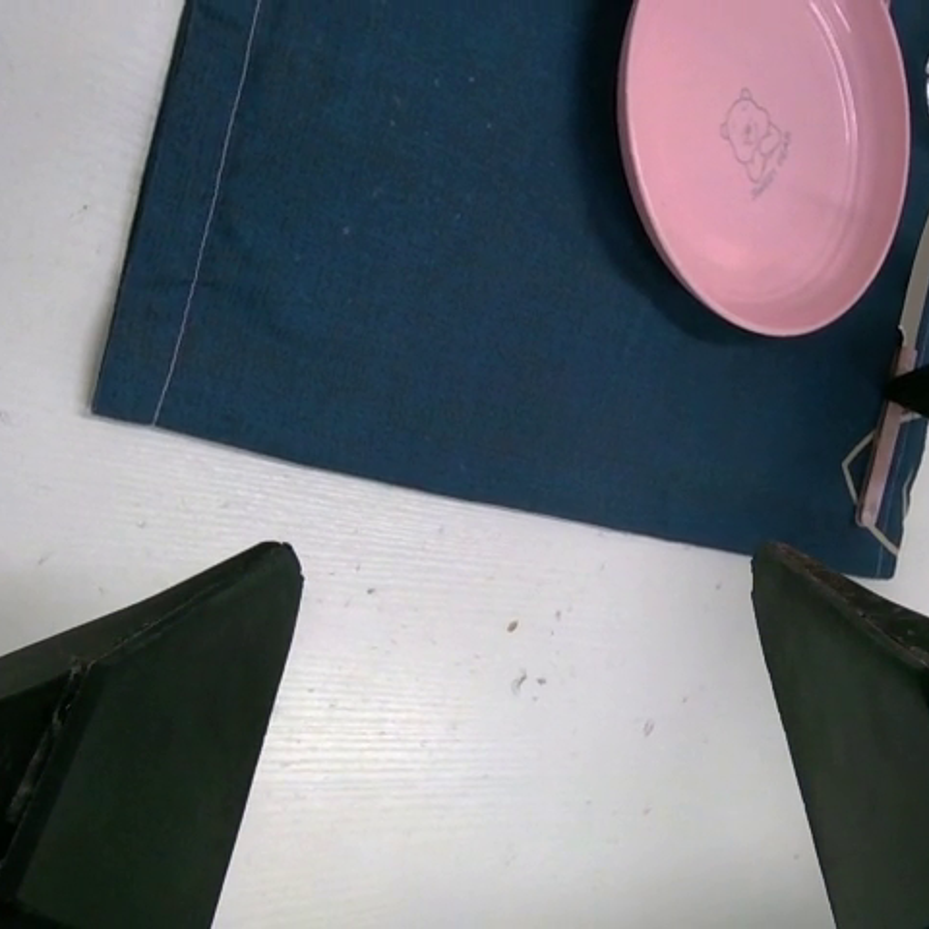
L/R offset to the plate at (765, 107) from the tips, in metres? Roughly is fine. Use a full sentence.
The left-right offset of the plate at (765, 107) with respect to the end effector is 0.11 metres to the right.
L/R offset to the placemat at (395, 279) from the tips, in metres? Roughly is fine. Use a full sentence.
The left-right offset of the placemat at (395, 279) with respect to the end effector is 0.05 metres to the left.
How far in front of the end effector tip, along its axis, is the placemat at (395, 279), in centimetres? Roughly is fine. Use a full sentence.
Measured along the approach axis, the fingertips are short of the placemat at (395, 279) by 16 centimetres.
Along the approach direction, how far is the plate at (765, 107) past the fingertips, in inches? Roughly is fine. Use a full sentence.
Counting only the direction the gripper points, the plate at (765, 107) is ahead of the jaw tips by 12 inches.
